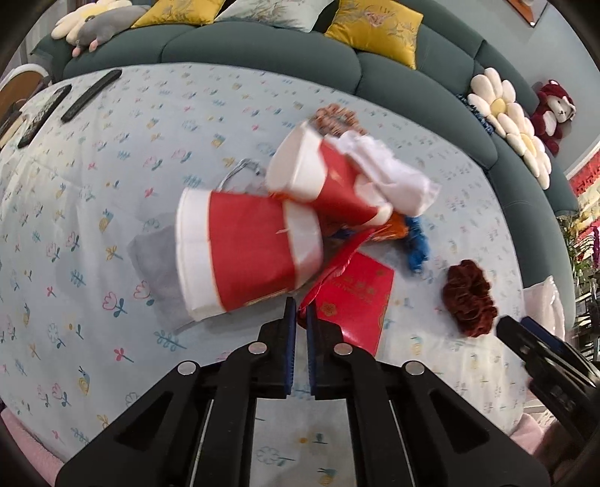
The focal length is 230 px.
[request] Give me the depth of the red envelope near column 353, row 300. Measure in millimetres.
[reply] 143 mm
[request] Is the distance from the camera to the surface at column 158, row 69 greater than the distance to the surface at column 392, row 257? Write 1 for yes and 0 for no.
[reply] 1
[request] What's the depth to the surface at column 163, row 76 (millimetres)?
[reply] 254 mm
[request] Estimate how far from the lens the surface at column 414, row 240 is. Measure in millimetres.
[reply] 200 mm
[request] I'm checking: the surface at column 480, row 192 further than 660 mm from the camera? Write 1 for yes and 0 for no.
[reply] 0
